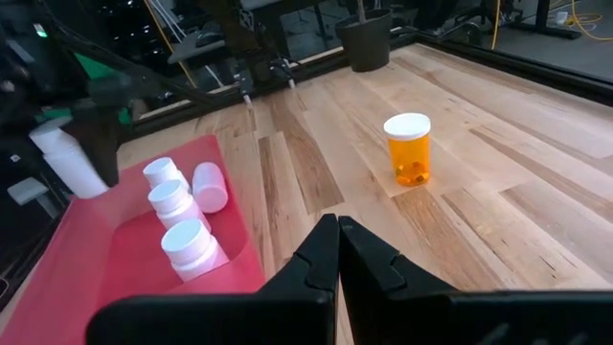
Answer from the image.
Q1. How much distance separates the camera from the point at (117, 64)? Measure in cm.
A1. Roughly 61.7 cm.

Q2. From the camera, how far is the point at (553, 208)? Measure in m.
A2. I'd estimate 0.259 m.

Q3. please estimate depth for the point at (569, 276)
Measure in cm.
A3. The depth is 21.1 cm.

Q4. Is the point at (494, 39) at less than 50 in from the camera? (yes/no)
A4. No

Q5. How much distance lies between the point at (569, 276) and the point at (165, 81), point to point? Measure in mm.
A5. Somewhere around 720 mm.

